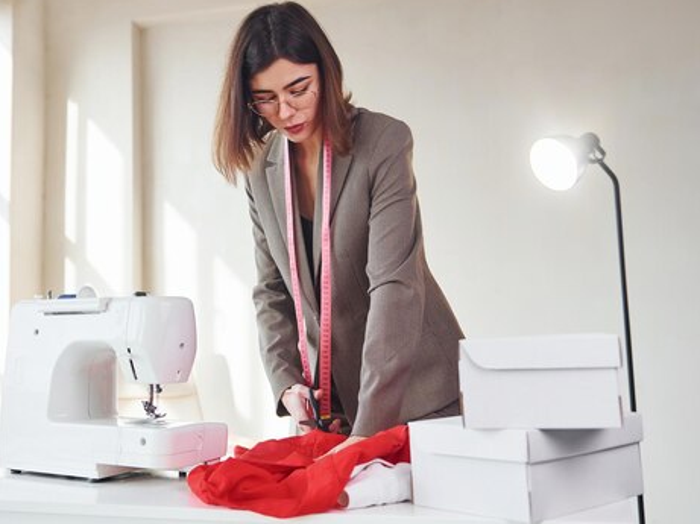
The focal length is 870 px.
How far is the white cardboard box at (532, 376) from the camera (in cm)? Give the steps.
Opposite edges: (459, 384), (623, 380)
True size: about 21.0 cm
Apparent size = sqrt((623 - 459)^2 + (384 - 380)^2) = 164 px
Distance from the camera = focal length * true size / apparent size = 870 * 21.0 / 164 = 111.4 cm
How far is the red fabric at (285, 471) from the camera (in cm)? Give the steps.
Opposite edges: (190, 491), (409, 455)
True size: about 32.1 cm
Apparent size = sqrt((409 - 190)^2 + (491 - 455)^2) = 222 px
Distance from the camera = focal length * true size / apparent size = 870 * 32.1 / 222 = 125.8 cm
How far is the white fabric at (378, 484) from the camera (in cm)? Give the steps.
Opposite edges: (343, 488), (412, 479)
True size: about 9.9 cm
Apparent size = sqrt((412 - 343)^2 + (488 - 479)^2) = 70 px
Distance from the camera = focal length * true size / apparent size = 870 * 9.9 / 70 = 123.0 cm
